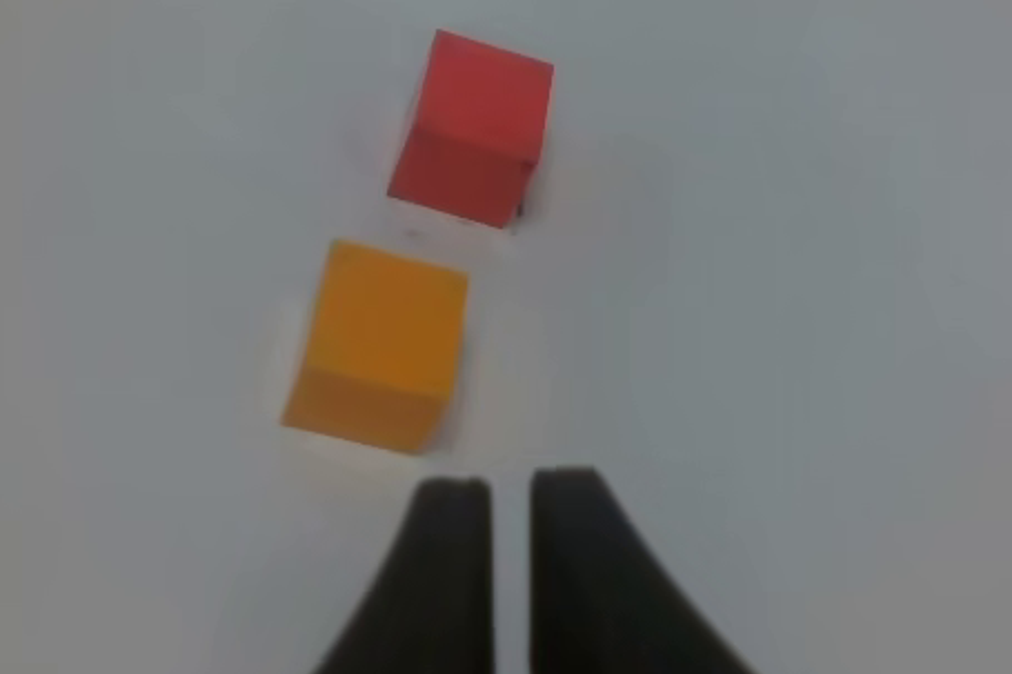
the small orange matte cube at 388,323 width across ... 3.9 cm
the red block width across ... 4.0 cm
